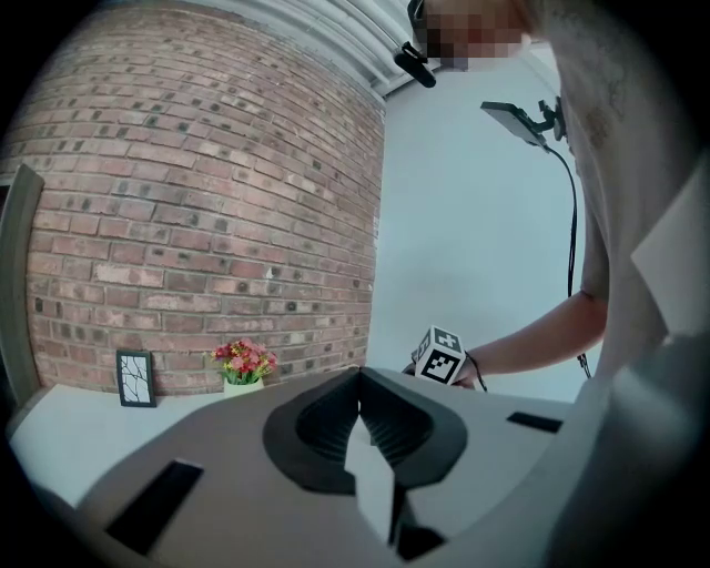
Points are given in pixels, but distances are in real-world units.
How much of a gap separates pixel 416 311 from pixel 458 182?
2.025 feet

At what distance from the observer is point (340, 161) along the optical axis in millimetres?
696

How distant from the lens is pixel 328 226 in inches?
26.84

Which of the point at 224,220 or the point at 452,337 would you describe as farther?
the point at 224,220

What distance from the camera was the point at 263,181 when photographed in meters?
0.479

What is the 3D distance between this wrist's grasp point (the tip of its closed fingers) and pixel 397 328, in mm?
714

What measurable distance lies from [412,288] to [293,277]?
1.686 feet

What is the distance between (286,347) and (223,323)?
9.46 inches

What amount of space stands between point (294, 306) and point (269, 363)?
229 mm

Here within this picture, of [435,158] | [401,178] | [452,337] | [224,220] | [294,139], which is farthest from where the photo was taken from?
[401,178]

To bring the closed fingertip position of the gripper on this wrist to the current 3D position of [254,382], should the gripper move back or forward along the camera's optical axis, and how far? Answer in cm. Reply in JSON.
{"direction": "forward", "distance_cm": 30.4}

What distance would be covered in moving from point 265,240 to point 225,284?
19.1 cm

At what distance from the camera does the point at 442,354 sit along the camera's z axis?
0.247m

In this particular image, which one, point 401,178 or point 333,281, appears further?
point 401,178

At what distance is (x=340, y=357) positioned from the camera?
2.506 feet

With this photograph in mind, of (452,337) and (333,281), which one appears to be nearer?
(452,337)

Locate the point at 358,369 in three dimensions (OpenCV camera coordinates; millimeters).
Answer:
(3, 57, 107)

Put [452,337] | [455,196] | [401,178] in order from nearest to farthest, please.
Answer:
[452,337], [455,196], [401,178]

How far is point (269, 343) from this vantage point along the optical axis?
0.534 m

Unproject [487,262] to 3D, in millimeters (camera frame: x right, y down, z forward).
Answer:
(495, -87, 527)

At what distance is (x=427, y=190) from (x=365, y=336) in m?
0.817

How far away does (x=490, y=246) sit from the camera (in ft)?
1.706

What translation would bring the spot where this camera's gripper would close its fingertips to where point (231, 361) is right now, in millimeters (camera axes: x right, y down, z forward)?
(-325, 141, 243)

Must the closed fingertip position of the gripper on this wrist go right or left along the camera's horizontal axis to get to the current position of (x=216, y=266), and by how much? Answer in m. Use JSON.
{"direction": "left", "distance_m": 0.415}

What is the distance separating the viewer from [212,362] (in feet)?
1.315

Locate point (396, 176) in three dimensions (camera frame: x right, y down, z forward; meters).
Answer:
(0.240, -0.625, 0.849)

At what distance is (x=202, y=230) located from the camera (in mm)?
373
